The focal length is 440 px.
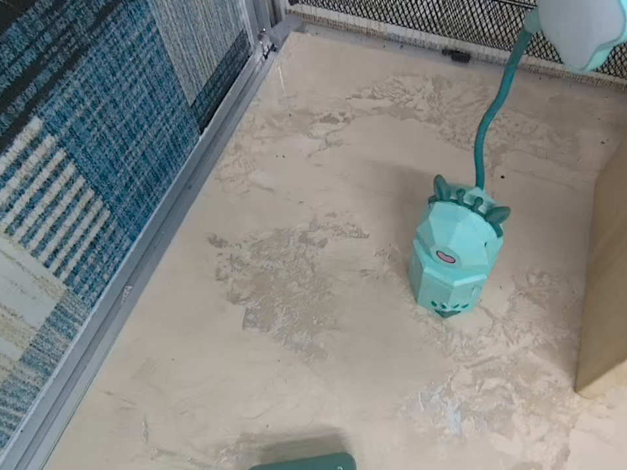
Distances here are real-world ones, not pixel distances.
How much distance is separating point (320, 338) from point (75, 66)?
0.849ft

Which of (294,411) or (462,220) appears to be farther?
(294,411)

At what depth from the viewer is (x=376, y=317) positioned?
341 mm

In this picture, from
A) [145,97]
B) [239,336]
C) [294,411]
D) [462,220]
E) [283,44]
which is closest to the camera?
[462,220]

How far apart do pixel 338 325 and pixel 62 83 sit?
0.26 m

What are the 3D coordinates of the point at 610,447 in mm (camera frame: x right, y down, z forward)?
(206, 138, 264)

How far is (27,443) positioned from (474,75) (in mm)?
504

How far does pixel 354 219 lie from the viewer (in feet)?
1.30

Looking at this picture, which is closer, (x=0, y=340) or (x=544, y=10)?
(x=544, y=10)

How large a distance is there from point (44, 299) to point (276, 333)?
0.18 meters

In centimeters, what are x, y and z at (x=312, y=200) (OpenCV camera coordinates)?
(0.3, -2.8, 41.3)

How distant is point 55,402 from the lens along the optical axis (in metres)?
0.35

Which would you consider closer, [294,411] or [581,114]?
[294,411]

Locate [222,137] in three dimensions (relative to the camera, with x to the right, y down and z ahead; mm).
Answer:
(-85, -89, 475)

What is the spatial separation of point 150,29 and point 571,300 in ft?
1.37

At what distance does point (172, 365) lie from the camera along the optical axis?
13.72 inches

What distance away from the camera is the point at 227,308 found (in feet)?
1.20

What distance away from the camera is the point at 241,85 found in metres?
0.52

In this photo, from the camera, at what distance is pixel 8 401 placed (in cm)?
36.2

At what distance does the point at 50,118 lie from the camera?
36.2cm

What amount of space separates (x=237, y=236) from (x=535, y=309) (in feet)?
0.85

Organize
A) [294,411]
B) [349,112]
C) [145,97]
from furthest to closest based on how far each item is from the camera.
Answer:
1. [349,112]
2. [145,97]
3. [294,411]

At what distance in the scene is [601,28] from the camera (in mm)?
146
